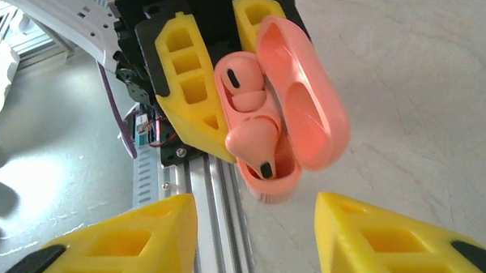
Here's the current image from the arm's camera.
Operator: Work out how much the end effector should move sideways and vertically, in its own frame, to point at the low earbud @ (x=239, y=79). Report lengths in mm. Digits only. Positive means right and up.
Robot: -6, +24
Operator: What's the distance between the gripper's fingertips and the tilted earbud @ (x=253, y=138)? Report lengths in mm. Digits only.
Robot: 24
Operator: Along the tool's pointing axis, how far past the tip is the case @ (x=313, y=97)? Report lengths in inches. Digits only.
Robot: 0.8
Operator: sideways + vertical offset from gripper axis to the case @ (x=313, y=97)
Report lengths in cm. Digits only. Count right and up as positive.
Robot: +1.8, +2.7
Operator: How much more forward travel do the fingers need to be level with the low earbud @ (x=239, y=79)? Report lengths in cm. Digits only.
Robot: 4.0
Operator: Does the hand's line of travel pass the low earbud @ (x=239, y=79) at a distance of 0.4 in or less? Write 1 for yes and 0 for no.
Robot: 0
